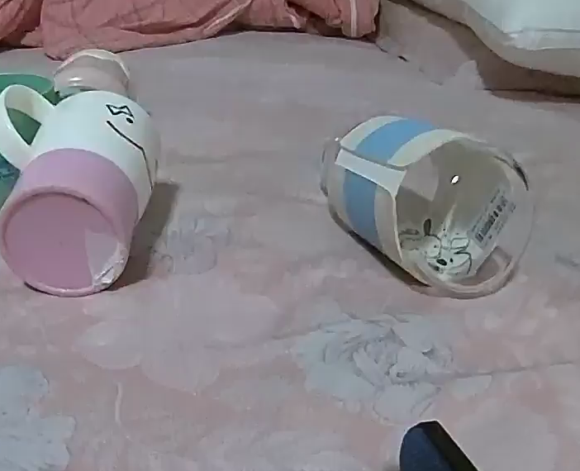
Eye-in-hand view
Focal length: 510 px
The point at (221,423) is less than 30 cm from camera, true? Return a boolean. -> True
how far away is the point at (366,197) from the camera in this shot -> 26.3 cm.
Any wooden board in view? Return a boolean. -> False
